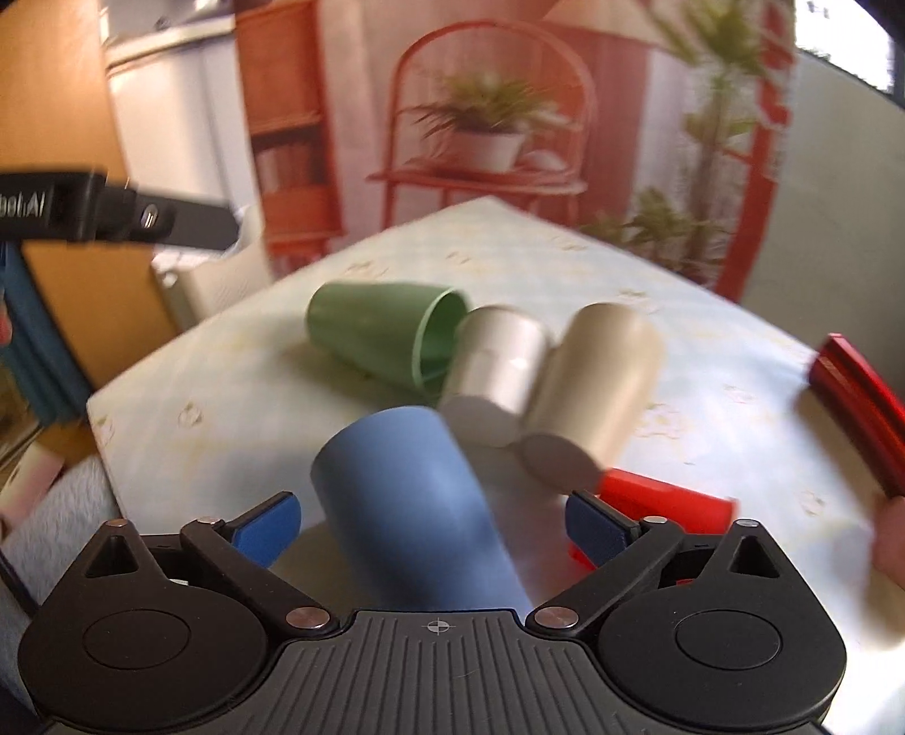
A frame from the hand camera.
Prompt: Listing the beige cup at x=598, y=381 and the green cup at x=394, y=330 by position from left to right, someone accidentally reversed the order. Which ended up first, the green cup at x=394, y=330 or the beige cup at x=598, y=381?
Response: The beige cup.

Prompt: With the origin at the green cup at x=394, y=330 and x increasing to the left in the image, is the beige cup at x=598, y=381's x coordinate positive or negative?
Response: Negative.

Prompt: If the image is revealed gradually from the bottom up, which of the beige cup at x=598, y=381 or the blue cup at x=410, y=517 appears first?
Response: The blue cup.

